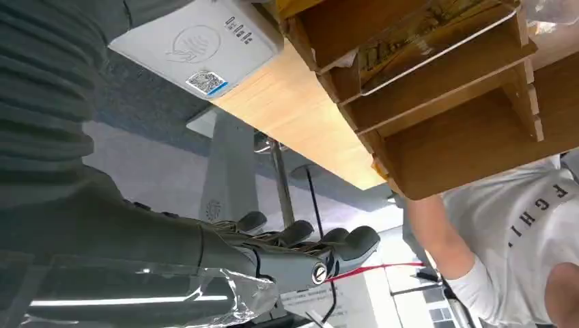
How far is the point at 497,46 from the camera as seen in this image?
16.1cm

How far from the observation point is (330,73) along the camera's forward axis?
19.1 cm

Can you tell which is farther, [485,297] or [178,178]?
[178,178]

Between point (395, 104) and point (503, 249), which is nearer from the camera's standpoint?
point (395, 104)

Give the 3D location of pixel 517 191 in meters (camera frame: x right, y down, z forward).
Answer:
(0.520, 0.058, 0.667)

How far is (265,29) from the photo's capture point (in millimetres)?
201

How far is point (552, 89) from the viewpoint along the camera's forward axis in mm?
202

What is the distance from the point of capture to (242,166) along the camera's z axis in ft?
4.705

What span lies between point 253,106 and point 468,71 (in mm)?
207

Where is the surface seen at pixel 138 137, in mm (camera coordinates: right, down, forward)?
(-839, -157, 1626)

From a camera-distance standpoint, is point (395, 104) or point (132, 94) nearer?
point (395, 104)

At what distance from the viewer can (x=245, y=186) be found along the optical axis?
1.399m

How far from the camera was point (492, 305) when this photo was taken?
2.141 ft

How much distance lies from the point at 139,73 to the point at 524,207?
137.0 centimetres

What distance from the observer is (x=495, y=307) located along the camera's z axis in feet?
2.148

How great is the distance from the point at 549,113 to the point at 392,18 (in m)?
0.140

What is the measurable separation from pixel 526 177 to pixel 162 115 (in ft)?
4.835
